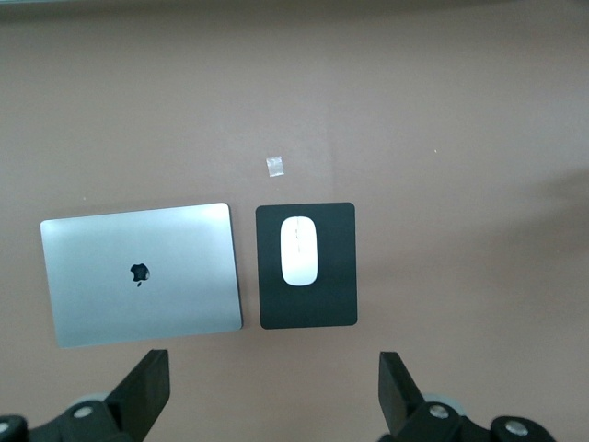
Give the straight-line distance between the small pale scrap at (275, 165) and the tool tip. Tell me briefly.
=> The distance from the fingertips to the small pale scrap at (275, 165) is 44.9 centimetres.
